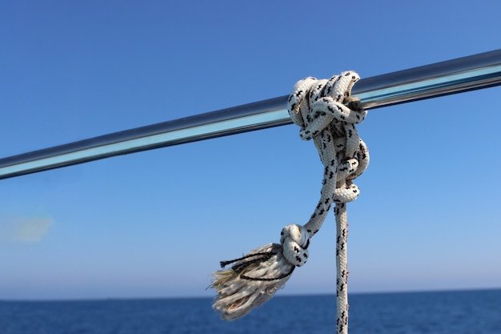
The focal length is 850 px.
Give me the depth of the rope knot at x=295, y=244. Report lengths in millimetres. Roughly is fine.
Looks like 708mm.
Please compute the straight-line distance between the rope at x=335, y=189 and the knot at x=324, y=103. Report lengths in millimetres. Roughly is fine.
I get 76mm.
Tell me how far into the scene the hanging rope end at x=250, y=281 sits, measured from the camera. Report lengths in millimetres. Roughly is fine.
Estimated at 703mm.
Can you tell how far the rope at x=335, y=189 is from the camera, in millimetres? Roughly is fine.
I'd estimate 744mm.
